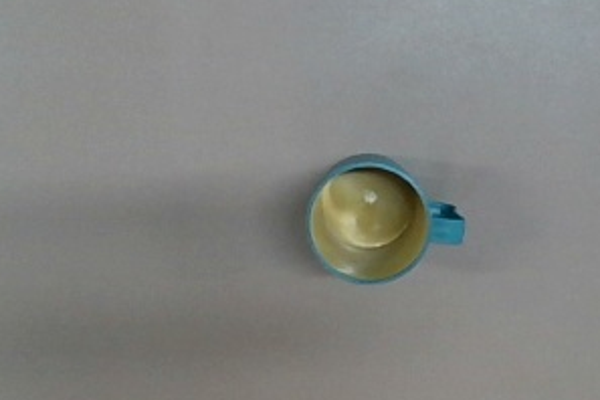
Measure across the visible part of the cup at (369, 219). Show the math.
Real span ≈ 9.3 cm
Endpoints: (313, 250), (423, 190)
Span in pixels = √((423 - 313)² + (250 - 190)²) = 125 px
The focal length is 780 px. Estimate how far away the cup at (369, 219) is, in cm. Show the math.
Depth = focal length × real span / span in pixels = 780 × 9.3 / 125 = 58.0 cm
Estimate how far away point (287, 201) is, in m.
0.604
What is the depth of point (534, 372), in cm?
63.0
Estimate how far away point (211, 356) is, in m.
0.633
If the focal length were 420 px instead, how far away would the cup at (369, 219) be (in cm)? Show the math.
Depth = focal length × real span / span in pixels = 420 × 9.3 / 125 = 31.2 cm
